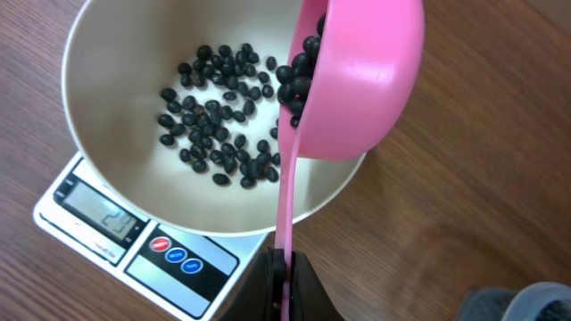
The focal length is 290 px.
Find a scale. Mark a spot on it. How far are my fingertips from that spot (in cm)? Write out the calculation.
Where the fingertips would meet: pixel (281, 266), depth: about 9.5 cm
Scale: pixel (181, 267), depth: about 21.6 cm
Forward = object depth - fingertip depth = 21.6 - 9.5 = 12.1 cm
Right of the fingertips: about -7.5 cm
Down from the fingertips: about 4.5 cm
Straight-line distance = sqrt(forward^2 + right^2 + down^2) = sqrt(12.1^2 + (-7.5)^2 + 4.5^2) = 14.9 cm
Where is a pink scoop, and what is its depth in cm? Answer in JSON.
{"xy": [373, 34], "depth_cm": 9.0}
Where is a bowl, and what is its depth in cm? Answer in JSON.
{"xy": [136, 36], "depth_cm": 17.8}
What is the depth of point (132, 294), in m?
0.224
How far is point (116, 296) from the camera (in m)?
0.222
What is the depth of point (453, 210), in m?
0.281
